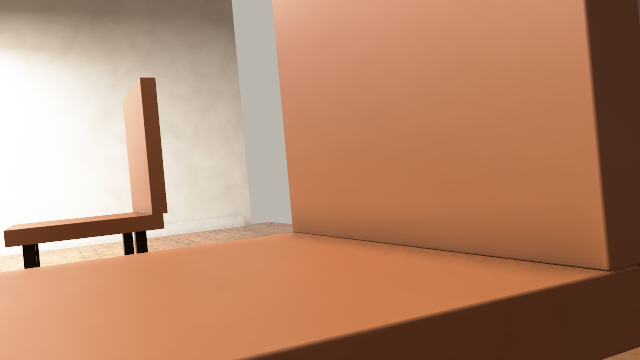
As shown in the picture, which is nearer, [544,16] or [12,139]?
[544,16]

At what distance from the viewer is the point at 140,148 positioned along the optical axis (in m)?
1.922

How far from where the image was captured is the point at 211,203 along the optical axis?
677.9 centimetres

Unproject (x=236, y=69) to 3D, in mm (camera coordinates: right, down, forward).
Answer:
(-1049, -1389, 6978)

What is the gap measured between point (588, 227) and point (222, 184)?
6650 mm

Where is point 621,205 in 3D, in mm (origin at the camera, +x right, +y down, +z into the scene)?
(183, 15, 337)

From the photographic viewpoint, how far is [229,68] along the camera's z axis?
6.939 m

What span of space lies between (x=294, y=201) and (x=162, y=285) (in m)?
0.336

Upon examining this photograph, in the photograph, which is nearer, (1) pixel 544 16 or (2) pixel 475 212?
(1) pixel 544 16

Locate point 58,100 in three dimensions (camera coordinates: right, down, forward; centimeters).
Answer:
(-286.3, -87.0, 607.9)

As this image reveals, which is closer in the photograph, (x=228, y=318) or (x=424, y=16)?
(x=228, y=318)

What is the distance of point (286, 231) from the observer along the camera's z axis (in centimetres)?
569.9

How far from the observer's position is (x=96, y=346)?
10.58 inches

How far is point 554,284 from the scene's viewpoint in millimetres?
312

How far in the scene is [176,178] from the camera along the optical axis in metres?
6.606

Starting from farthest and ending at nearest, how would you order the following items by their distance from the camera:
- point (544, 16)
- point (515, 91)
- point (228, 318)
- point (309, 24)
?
point (309, 24), point (515, 91), point (544, 16), point (228, 318)

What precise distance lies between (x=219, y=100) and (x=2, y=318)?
668.1 cm

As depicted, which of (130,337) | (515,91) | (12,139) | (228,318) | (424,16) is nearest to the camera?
(130,337)

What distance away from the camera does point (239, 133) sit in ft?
22.854

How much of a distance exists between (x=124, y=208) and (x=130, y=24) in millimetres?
2131

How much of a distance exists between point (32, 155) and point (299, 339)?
255.23 inches

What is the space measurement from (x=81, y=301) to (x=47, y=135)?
6306 millimetres

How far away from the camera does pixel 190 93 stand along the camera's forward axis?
6714mm
